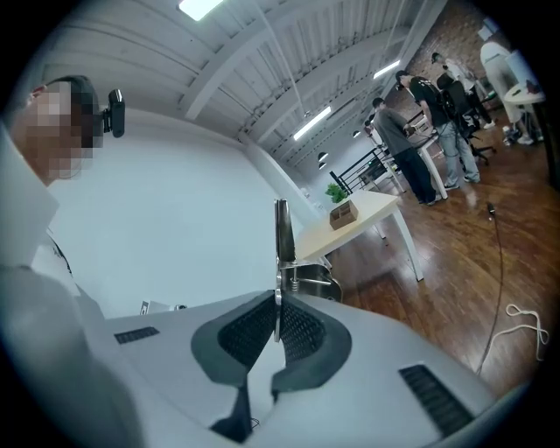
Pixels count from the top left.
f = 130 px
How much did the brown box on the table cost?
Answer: I can't tell what the box cost from a photo.
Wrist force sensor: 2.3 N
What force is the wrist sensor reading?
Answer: The wrist force sensor reads 2.3 N.
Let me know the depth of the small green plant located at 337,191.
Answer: The small green plant located at 337,191 sits about 1.16 m away.
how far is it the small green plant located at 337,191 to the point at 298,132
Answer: Straight line: 2.32 m.
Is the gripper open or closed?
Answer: Mostly closed, around a metal object
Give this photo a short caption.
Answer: Gripper holding a metal object in a busy workshop
